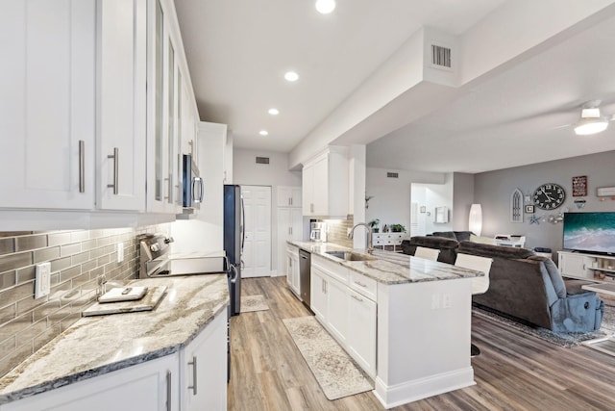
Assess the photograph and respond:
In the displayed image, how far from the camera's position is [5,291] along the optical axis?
86 cm

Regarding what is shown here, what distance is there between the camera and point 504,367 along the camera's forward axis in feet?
8.16

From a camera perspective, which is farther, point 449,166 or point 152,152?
point 449,166

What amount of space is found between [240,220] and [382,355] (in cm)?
233

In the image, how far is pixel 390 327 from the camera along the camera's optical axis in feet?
6.66

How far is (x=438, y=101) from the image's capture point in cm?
232

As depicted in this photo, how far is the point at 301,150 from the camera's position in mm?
5090

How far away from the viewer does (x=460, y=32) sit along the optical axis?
1991mm

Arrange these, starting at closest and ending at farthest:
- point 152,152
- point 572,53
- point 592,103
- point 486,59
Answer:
point 152,152, point 486,59, point 572,53, point 592,103

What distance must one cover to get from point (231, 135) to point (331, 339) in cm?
342

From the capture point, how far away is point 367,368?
2.26 m

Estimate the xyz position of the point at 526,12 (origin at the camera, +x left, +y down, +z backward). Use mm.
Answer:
(-1297, -1140, -1597)

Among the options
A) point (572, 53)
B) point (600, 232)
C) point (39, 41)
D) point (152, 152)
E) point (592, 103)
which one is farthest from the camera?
point (600, 232)

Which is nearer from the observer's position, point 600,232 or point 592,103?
point 592,103

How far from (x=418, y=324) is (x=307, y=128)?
3255 mm

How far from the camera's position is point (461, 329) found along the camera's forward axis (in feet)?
7.39

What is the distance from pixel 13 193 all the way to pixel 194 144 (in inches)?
92.2

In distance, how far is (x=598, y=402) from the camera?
2041 mm

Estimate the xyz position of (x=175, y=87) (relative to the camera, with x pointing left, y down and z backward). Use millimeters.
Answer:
(866, -775, -1764)

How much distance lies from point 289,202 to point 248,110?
268 centimetres

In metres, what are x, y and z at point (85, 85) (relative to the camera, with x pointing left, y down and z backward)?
(0.66, -0.36, -0.80)

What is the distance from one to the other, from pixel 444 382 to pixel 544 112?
3488 millimetres
